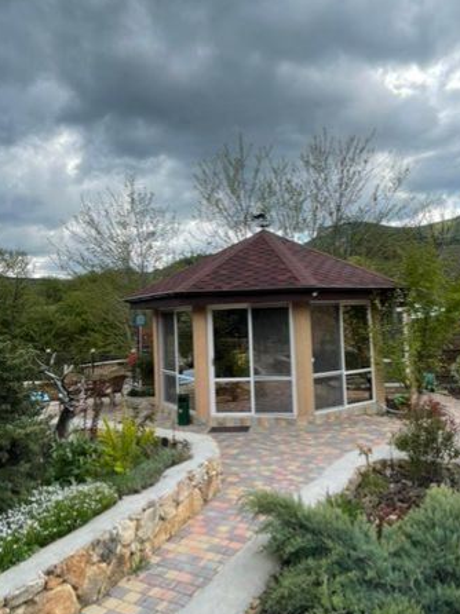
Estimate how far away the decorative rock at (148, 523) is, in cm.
428.5
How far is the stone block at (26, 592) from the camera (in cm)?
316.0
